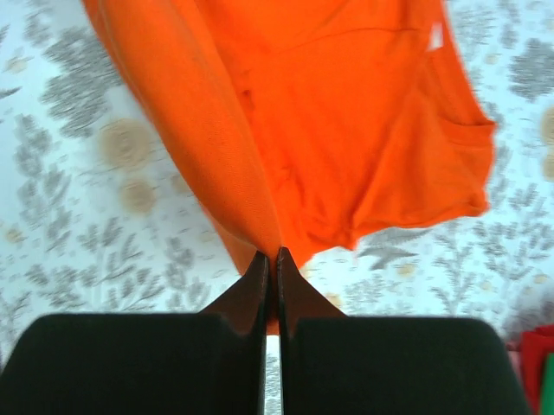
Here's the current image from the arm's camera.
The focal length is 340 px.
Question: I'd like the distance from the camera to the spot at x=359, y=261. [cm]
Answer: Looking through the camera, the spot at x=359, y=261 is about 32.0cm away.

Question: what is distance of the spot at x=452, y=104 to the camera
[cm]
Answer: In camera coordinates, the spot at x=452, y=104 has a depth of 30.5cm.

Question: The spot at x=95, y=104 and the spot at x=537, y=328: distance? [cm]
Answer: The vector from the spot at x=95, y=104 to the spot at x=537, y=328 has a length of 46.2cm.

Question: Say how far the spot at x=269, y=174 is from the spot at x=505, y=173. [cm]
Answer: The segment joining the spot at x=269, y=174 and the spot at x=505, y=173 has a length of 24.0cm.

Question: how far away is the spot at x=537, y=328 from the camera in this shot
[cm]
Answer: The spot at x=537, y=328 appears at a camera distance of 34.4cm.

